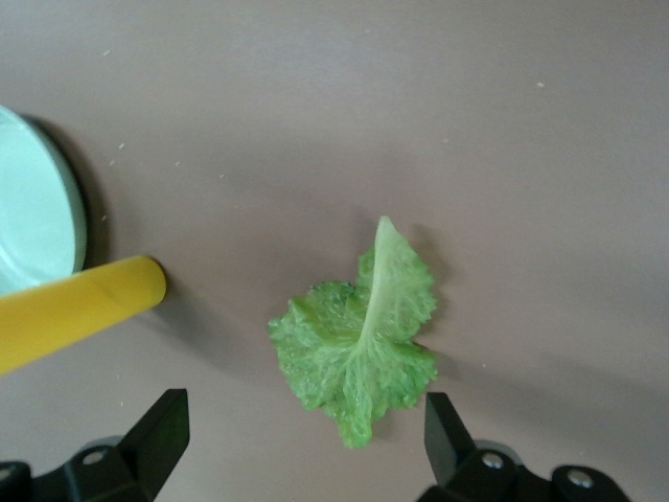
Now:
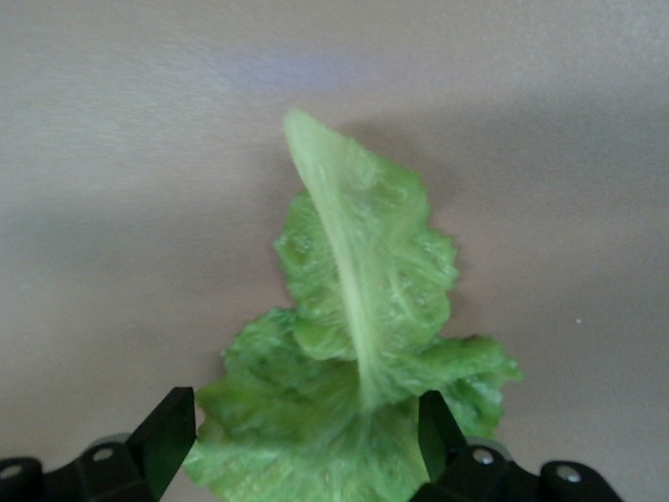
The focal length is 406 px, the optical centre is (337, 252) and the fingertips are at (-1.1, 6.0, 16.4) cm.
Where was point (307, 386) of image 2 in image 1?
[338, 325]
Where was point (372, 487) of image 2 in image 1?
[343, 387]
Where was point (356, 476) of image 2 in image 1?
[338, 378]
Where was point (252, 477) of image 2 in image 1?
[293, 349]
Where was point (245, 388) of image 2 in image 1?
[311, 308]
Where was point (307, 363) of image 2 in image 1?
[344, 316]
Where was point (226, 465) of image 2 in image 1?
[285, 336]
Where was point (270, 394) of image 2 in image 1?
[319, 318]
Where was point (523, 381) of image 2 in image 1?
[437, 382]
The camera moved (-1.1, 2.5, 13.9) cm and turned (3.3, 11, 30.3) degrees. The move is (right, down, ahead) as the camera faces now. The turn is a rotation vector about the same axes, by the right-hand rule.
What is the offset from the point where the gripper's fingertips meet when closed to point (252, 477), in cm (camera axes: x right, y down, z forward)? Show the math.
Same point in image 1: (293, 349)
Lens distortion: small
With the camera's turn undone = (293, 349) rotated by (-3.3, -11, -30.3) degrees = (279, 406)
Parallax in y = 406 - 477 = -71 px
Pixels from centre = 406 - 252 = 154 px
Depth = (focal length · move down - pixels from centre · move ahead) / parallax = (406 · 2.5 - 154 · 13.9) / (-71) = (1015 - 2140.6) / (-71) = -1125.6 / (-71) = 15.9 cm
Right of the camera = (x - centre x) · depth / focal length = (252 - 337) · 15.9 / 406 = -3.3 cm
Down from the camera = (y - centre y) · depth / focal length = (477 - 252) · 15.9 / 406 = 8.8 cm
Offset = (right, down, depth) - fingertips = (-3.3, 8.8, 15.9) - (-1.1, 6.0, 16.4) = (-2.2, 2.8, -0.5) cm
Is that point where the fingertips would close? no
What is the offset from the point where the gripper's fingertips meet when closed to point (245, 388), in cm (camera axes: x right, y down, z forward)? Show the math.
Same point in image 1: (311, 308)
Lens distortion: small, but the parallax is too slight for a reliable depth
Estimated depth ≈ 14.8 cm
Right of the camera = (x - centre x) · depth / focal length = (245 - 337) · 14.8 / 406 = -3.4 cm
Down from the camera = (y - centre y) · depth / focal length = (388 - 252) · 14.8 / 406 = 5.0 cm
Offset = (right, down, depth) - fingertips = (-3.4, 5.0, 14.8) - (-1.1, 6.0, 16.4) = (-2.3, -1.0, -1.6) cm
Is that point where the fingertips would close? maybe
